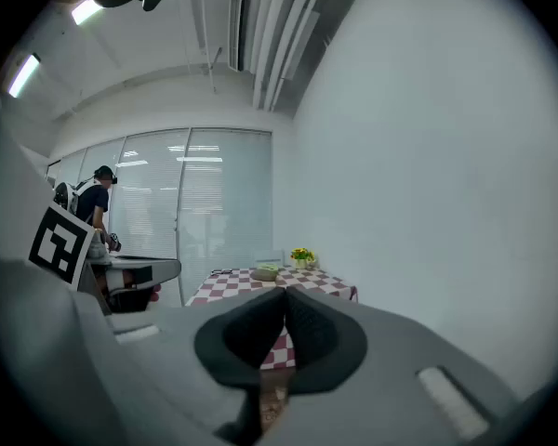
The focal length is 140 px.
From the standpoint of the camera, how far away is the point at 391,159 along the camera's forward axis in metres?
0.443

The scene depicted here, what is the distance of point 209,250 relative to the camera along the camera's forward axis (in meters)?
1.478

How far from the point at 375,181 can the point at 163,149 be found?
7.388 ft

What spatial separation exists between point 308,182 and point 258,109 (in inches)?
55.73

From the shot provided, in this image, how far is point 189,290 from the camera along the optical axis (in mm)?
1400

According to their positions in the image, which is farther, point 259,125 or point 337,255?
point 259,125

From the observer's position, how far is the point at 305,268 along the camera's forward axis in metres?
1.048

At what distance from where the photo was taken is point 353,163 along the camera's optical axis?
0.670 metres

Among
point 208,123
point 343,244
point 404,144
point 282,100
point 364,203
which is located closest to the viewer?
point 404,144

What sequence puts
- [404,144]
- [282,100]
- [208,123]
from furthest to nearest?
[282,100]
[208,123]
[404,144]

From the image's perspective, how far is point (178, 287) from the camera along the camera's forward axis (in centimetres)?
135.8

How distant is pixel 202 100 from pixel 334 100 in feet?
6.211

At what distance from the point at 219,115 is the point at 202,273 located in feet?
6.614

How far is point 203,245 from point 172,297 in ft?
2.490

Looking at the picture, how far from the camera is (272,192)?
1.627 meters

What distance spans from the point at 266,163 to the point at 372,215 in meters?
1.424

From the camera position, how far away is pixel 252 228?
158.4 cm

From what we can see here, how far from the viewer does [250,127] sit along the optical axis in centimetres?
160.3

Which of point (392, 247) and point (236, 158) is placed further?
point (236, 158)

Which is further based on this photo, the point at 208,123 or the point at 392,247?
the point at 208,123

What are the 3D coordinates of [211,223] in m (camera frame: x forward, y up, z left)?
(1.500, -0.008, 0.756)

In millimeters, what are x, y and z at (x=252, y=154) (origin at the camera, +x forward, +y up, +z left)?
(1632, 850, 336)

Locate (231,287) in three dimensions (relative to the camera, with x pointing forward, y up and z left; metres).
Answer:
(0.698, -0.344, 0.256)
